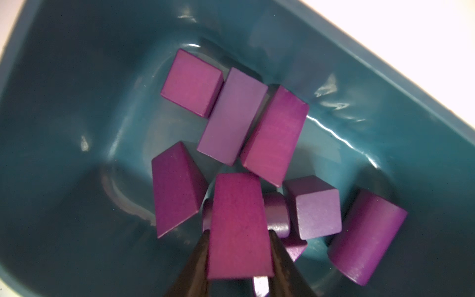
Is a small leftward camera yaw a good way to centre the teal storage bin seen at 88,121? Return JSON.
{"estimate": "yes"}
Which side edge of the image is the teal storage bin seen at 88,121 close to, left or right? Return JSON.
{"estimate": "left"}
